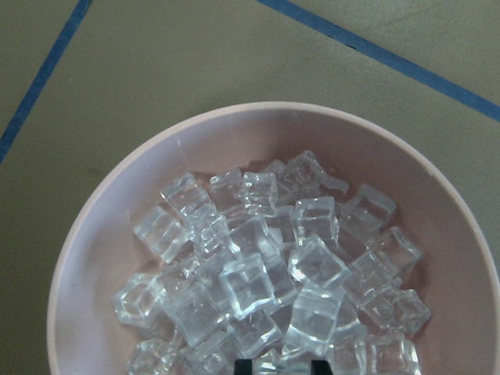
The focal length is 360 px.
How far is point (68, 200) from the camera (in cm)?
26.4
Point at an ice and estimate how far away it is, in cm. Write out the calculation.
Pixel: (162, 233)
Edge pixels: (145, 217), (179, 250)
Apparent span = √((179 − 145)² + (250 − 217)²) = 47 px
Physical span ≈ 2.8 cm
Depth = focal length × physical span ÷ apparent span = 360 × 2.8 ÷ 47 = 21.4 cm
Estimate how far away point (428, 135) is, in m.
0.259
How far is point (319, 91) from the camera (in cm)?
26.3
